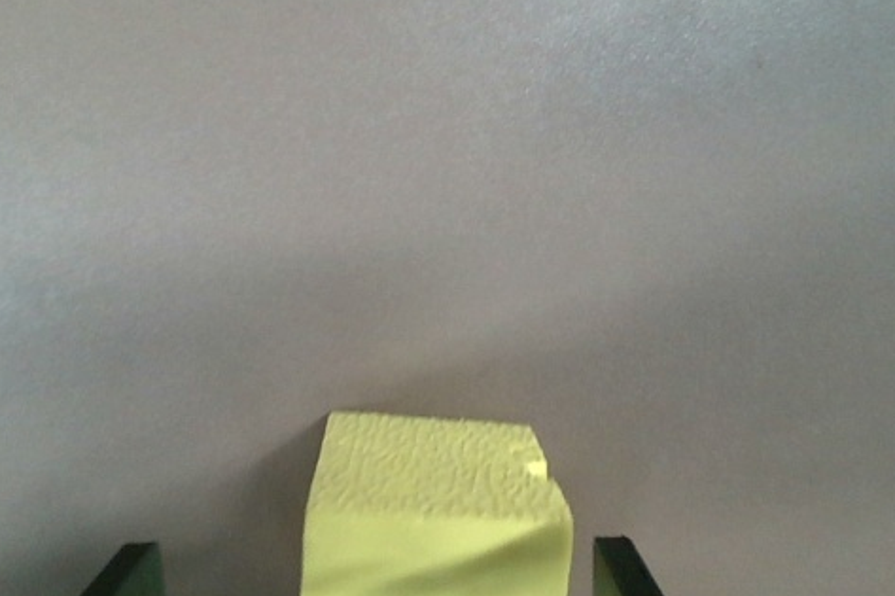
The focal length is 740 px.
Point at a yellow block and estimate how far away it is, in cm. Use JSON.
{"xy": [438, 521], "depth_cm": 15.6}
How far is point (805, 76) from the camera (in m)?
0.201
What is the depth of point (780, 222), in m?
0.208
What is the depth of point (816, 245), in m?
0.209
